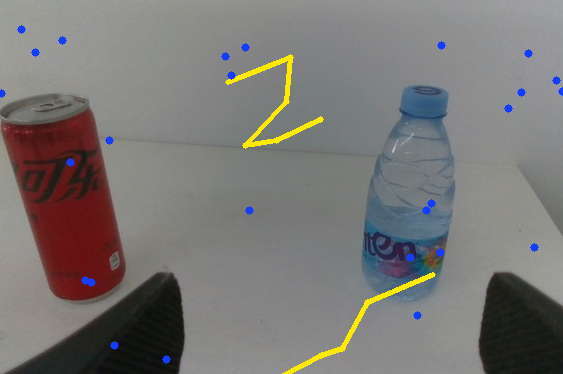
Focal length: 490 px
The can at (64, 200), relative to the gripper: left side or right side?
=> left
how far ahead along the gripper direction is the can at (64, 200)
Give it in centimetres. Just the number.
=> 20.4
